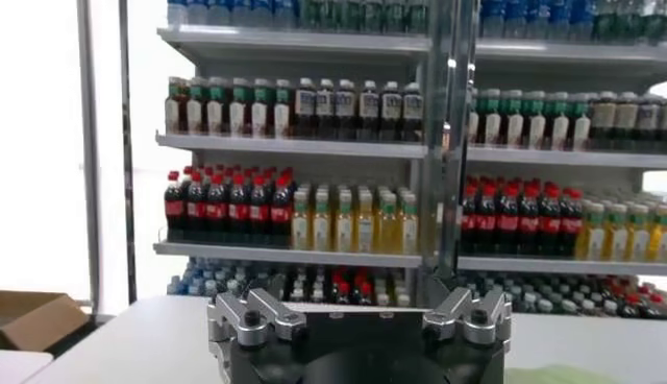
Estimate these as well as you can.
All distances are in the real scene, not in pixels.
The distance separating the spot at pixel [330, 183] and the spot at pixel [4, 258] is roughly 192 cm.
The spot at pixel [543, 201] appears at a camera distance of 115 cm.
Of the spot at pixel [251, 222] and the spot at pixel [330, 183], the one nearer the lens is the spot at pixel [251, 222].
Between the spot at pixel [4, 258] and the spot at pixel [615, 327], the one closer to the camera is the spot at pixel [615, 327].
